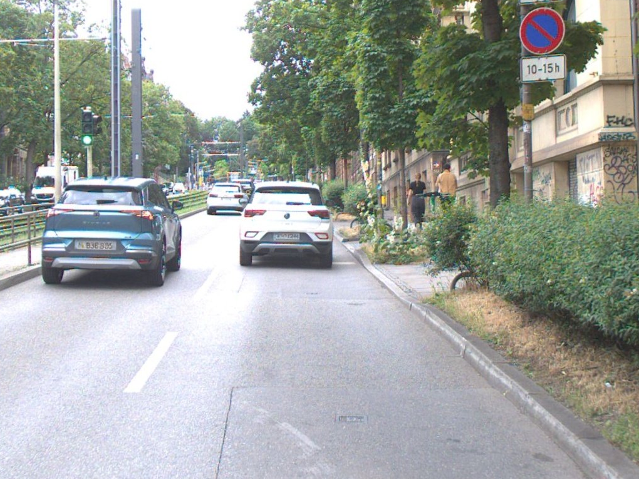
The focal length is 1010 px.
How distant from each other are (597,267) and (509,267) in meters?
2.46

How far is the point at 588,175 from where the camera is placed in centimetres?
1789

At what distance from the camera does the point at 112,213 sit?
13.8 m

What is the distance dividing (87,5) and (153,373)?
65.9 metres

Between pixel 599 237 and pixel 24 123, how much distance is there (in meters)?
57.7

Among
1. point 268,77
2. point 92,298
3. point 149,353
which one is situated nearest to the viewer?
point 149,353

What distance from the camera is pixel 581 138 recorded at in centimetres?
1796

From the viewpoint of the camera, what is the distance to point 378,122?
799 inches

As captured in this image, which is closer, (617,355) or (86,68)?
(617,355)

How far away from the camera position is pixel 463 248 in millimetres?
11941

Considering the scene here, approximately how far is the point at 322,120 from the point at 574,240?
3699 cm

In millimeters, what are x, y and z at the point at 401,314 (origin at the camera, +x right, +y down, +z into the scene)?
(988, 857, 12297)

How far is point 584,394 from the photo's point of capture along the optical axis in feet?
21.7

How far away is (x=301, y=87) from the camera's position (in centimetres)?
4362

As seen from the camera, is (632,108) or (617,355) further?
(632,108)

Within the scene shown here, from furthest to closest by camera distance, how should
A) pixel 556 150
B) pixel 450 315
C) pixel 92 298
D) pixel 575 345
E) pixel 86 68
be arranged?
pixel 86 68 > pixel 556 150 > pixel 92 298 > pixel 450 315 > pixel 575 345

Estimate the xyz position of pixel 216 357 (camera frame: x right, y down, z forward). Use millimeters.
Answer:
(-926, 1003, 9127)

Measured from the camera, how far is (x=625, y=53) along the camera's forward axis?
17006 mm

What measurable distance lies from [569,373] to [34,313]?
6791mm

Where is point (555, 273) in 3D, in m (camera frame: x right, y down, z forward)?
(1.60, 0.22, 6.89)

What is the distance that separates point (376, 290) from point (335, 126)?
74.7 feet

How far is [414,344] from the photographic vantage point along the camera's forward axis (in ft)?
32.5

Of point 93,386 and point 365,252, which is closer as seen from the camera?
point 93,386
